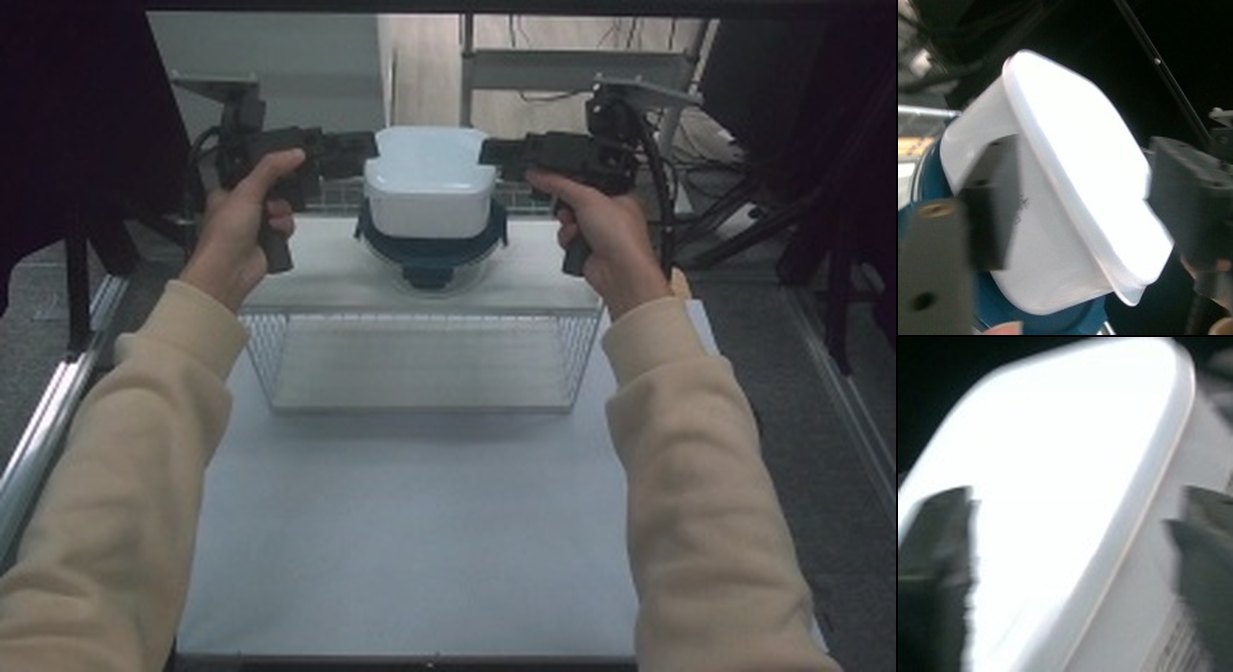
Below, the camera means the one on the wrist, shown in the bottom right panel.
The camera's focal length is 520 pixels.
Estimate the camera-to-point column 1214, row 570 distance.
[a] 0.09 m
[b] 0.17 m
[a] 0.09 m
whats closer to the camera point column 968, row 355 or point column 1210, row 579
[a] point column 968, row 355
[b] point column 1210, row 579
[b] point column 1210, row 579
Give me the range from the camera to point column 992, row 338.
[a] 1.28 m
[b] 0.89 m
[a] 1.28 m
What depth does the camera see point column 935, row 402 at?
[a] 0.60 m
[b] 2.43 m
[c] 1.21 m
[c] 1.21 m
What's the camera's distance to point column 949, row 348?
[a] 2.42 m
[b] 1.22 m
[b] 1.22 m
